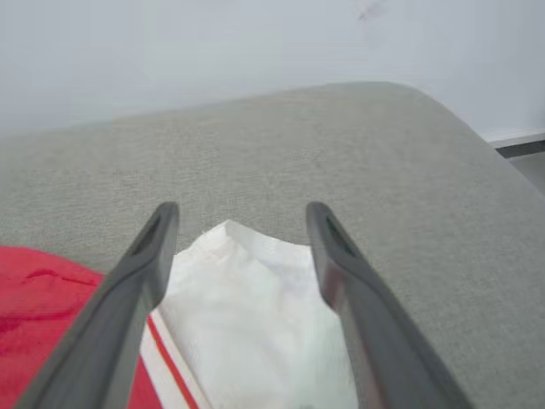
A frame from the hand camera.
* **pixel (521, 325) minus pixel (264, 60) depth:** -29.5 cm
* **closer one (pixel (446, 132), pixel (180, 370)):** pixel (180, 370)
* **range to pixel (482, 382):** 17.4 cm
